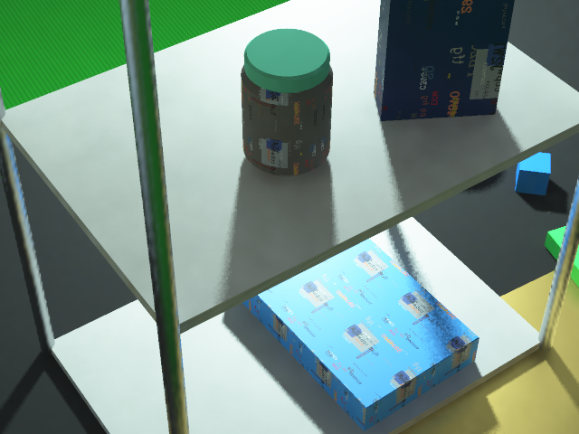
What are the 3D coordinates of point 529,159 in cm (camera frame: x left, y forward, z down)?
(-27.3, 129.6, -6.5)

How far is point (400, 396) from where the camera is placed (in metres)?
1.059

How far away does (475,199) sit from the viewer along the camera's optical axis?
1.298 m

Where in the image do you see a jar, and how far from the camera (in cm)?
[287, 101], 81.6 cm

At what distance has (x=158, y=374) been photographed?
110.1cm

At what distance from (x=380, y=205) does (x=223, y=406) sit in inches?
12.60

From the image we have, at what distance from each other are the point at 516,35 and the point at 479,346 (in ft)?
1.824

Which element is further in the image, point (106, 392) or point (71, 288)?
point (71, 288)

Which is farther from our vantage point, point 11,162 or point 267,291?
point 267,291

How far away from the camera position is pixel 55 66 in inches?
105.49

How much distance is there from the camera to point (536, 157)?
1.298 m

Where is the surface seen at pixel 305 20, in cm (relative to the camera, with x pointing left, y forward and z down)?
(-1.4, 102.1, -17.6)

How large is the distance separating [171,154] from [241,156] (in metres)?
0.055

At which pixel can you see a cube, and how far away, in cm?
(534,174), 128.5 cm

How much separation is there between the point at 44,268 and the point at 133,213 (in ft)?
1.331

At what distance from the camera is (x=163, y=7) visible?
9.369ft

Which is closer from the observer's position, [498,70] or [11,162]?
[498,70]

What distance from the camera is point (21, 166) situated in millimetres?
1333

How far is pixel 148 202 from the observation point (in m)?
0.671
